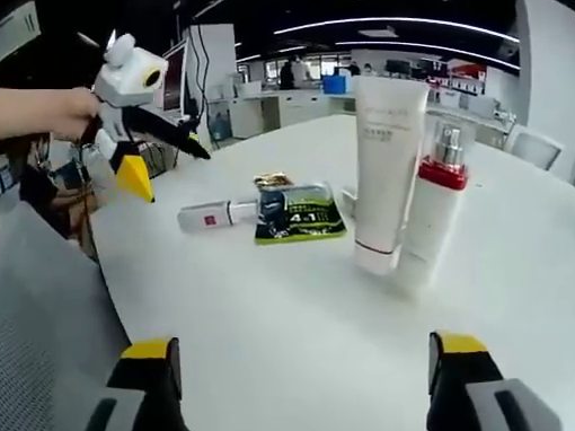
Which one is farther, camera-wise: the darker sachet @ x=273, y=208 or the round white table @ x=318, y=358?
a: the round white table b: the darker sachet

b: the darker sachet

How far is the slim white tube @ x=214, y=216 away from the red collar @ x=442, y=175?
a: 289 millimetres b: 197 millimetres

a: 289 millimetres

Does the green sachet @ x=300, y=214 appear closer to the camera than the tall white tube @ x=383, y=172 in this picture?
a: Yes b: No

b: No

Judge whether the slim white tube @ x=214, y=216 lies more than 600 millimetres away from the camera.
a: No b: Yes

a: No

